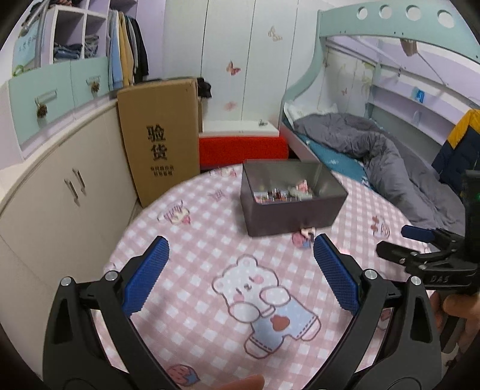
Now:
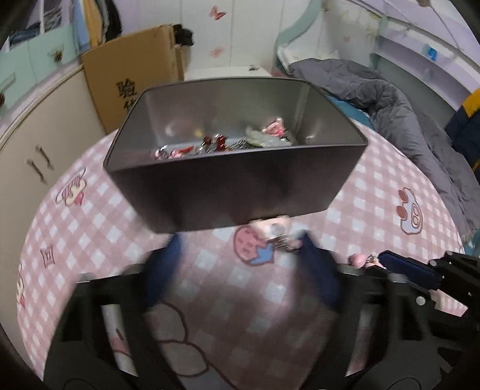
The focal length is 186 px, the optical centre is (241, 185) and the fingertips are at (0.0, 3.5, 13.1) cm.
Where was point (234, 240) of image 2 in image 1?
[292, 239]
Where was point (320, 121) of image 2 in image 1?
[327, 184]
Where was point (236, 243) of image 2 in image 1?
[293, 240]
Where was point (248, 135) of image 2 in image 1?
[289, 190]
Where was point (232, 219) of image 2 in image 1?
[291, 229]
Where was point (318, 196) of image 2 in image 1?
[326, 220]
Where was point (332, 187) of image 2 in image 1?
[332, 215]
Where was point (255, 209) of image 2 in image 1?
[301, 225]
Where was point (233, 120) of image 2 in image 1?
[280, 181]
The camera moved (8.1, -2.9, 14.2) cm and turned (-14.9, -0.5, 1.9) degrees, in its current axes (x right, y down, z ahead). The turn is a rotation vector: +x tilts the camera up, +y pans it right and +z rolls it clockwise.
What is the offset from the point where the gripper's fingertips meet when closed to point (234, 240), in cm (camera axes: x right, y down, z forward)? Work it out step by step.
In image 1: (292, 239)
Lens distortion: too large to triangulate
Depth by eye ≈ 12.1 cm
Right of the camera = (x − centre x) × depth / focal length = (234 − 241) × 12.1 / 186 = -0.5 cm
Down from the camera = (y − centre y) × depth / focal length = (240 − 185) × 12.1 / 186 = 3.6 cm
Offset = (right, down, depth) − fingertips = (-0.5, 3.6, 12.1) − (0.0, 3.5, 13.1) = (-0.5, 0.1, -1.0) cm
Is that point where the fingertips would close? yes
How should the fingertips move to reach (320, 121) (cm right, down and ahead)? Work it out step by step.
In image 1: (327, 184)
Lens distortion: too large to triangulate
Depth by eye ≈ 13.3 cm
Right of the camera ≈ 6.3 cm
Down from the camera ≈ -5.1 cm
Offset = (right, down, depth) − fingertips = (6.3, -5.1, 13.3) − (0.0, 3.5, 13.1) = (6.3, -8.6, 0.2) cm
Is that point where the fingertips would close? no
